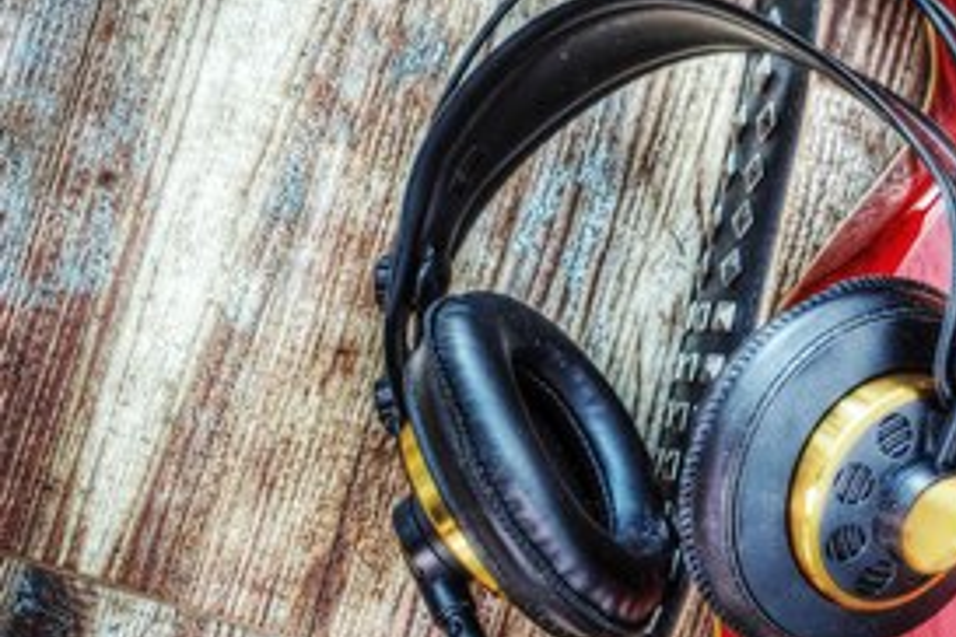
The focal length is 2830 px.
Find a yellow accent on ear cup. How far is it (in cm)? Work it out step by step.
Pixel: (926, 516)
Opposite edges: (842, 397), (926, 589)
Apparent size = sqrt((926 - 842)^2 + (589 - 397)^2) = 210 px
Actual size ≈ 5.2 cm
Depth = focal length * actual size / apparent size = 2830 * 5.2 / 210 = 70.1 cm
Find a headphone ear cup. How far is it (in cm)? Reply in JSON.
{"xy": [772, 463], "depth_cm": 71.3}
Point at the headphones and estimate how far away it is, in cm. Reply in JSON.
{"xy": [782, 418], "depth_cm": 71.2}
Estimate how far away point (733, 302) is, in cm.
87.7
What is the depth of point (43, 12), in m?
0.87
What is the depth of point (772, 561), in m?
0.71
